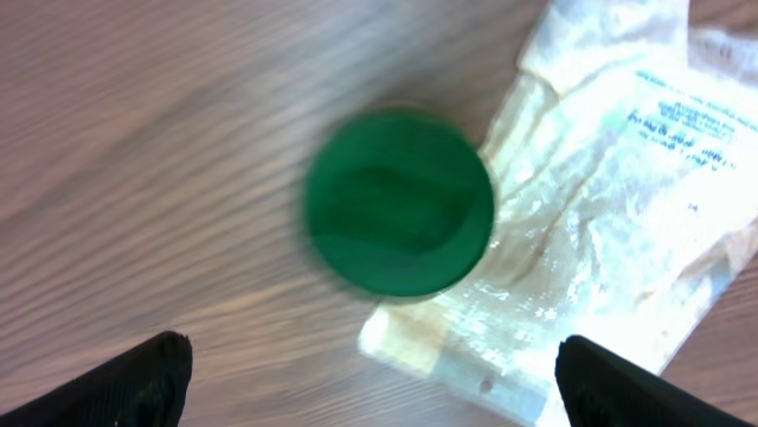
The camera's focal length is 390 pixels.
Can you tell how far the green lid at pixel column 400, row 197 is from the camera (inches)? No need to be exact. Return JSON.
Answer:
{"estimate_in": 5}
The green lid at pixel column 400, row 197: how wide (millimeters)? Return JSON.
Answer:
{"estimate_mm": 61}
